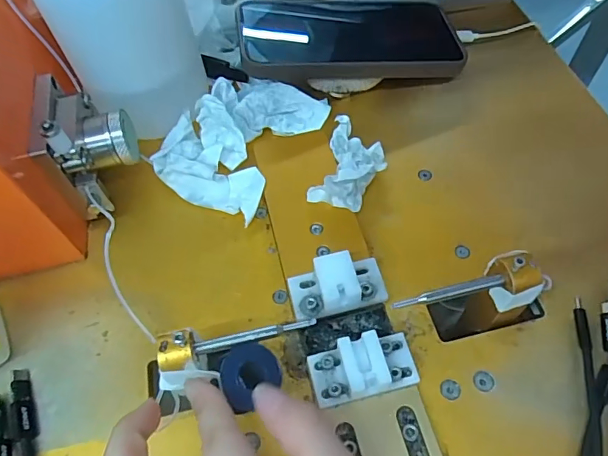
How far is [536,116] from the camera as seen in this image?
34.8 centimetres

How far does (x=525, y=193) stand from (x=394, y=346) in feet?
0.466

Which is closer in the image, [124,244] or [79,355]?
[79,355]

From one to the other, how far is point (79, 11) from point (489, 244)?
0.264m

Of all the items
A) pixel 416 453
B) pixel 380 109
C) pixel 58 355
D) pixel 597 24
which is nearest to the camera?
pixel 416 453

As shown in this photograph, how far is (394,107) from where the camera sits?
13.81 inches

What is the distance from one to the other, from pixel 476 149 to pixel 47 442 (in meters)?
0.306

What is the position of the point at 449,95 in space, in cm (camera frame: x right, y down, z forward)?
(10.7, -9.8, 35.5)

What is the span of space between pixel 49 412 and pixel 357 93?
0.279 meters

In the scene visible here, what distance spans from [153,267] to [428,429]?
0.180 meters

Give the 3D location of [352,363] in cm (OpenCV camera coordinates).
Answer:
(2.3, 6.4, 22.7)

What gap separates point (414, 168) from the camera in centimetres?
31.9

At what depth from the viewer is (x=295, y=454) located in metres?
0.180

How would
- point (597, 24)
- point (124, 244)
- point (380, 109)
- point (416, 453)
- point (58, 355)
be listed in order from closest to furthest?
point (416, 453) → point (58, 355) → point (124, 244) → point (380, 109) → point (597, 24)

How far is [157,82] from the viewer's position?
0.300 m

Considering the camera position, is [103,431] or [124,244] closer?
[103,431]

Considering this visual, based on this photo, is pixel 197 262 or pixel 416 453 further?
pixel 197 262

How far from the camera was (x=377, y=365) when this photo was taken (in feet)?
0.741

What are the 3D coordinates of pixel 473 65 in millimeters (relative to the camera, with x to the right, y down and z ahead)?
(130, -125, 370)

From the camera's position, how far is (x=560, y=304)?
0.262 metres

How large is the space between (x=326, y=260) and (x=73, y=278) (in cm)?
15.6

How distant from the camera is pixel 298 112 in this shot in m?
0.333

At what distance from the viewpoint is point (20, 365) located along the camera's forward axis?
26.3cm
